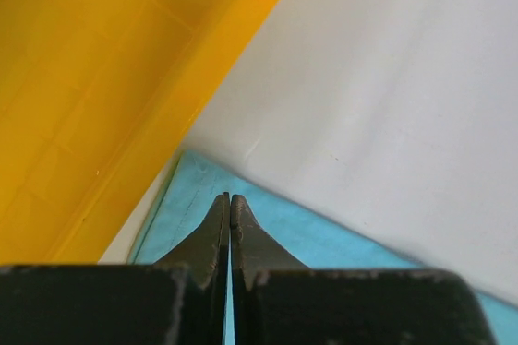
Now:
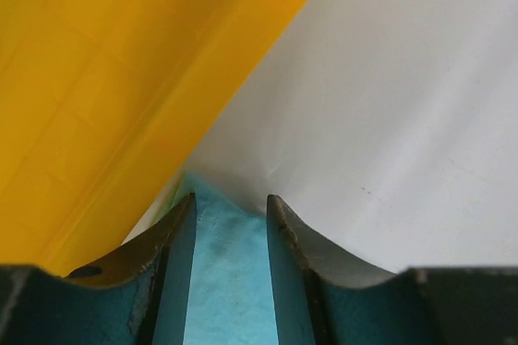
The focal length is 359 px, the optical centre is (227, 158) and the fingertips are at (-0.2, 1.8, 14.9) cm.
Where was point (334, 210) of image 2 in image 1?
[308, 171]
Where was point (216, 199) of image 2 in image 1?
[212, 168]
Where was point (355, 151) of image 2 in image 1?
[323, 124]
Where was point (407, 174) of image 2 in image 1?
[366, 142]
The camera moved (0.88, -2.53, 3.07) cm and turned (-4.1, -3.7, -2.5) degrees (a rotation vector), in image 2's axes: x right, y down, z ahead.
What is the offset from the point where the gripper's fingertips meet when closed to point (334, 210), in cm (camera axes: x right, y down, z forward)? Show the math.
Match in image 1: (308, 171)
Lens distortion: small
Corrected for the turn = (308, 171) rotated by (4.1, 3.7, 2.5) degrees = (333, 149)
Shift in y = 149 - 210 = -61 px
Pixels from centre = 149 - 158 = -9 px
Depth = (focal length × move down - pixels from centre × move ahead) / shift = (359 × (-2.53) - (-9) × 3.07) / (-61) = (-908.27 - (-27.63)) / (-61) = -880.64 / (-61) = 14.4 cm
Right of the camera = (x - centre x) × depth / focal length = (334 - 227) × 14.4 / 359 = 4.3 cm
Down from the camera = (y - centre y) × depth / focal length = (210 - 158) × 14.4 / 359 = 2.1 cm
Offset = (right, down, depth) - fingertips = (4.3, 2.1, 14.4) - (-0.2, 1.8, 14.9) = (4.5, 0.3, -0.5) cm
Is that point where the fingertips would close? maybe
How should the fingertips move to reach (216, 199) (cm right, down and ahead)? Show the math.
Match in image 1: (212, 168)
Lens distortion: small
Corrected for the turn = (212, 168) rotated by (4.1, 3.7, 2.5) degrees = (235, 142)
Shift in y = 142 - 199 = -57 px
Pixels from centre = 142 - 158 = -16 px
Depth = (focal length × move down - pixels from centre × move ahead) / shift = (359 × (-2.53) - (-16) × 3.07) / (-57) = (-908.27 - (-49.12)) / (-57) = -859.15 / (-57) = 15.1 cm
Right of the camera = (x - centre x) × depth / focal length = (216 - 227) × 15.1 / 359 = -0.5 cm
Down from the camera = (y - centre y) × depth / focal length = (199 - 158) × 15.1 / 359 = 1.7 cm
Offset = (right, down, depth) - fingertips = (-0.5, 1.7, 15.1) - (-0.2, 1.8, 14.9) = (-0.3, -0.1, 0.2) cm
Is that point where the fingertips would close? yes
